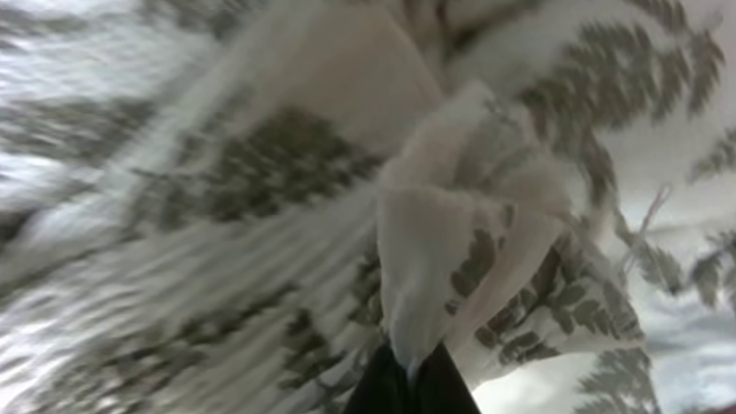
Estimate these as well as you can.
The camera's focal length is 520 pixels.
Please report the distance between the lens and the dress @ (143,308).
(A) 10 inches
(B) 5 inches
B
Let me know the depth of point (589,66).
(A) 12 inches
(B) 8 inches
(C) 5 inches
C
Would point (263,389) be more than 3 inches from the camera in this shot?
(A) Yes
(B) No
A
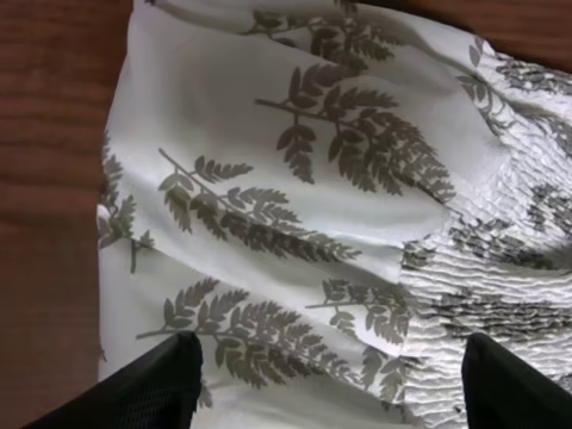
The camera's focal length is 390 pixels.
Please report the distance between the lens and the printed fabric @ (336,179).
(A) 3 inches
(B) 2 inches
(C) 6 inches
C
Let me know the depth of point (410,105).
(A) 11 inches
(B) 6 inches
B
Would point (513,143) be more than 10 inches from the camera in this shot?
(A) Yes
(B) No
B
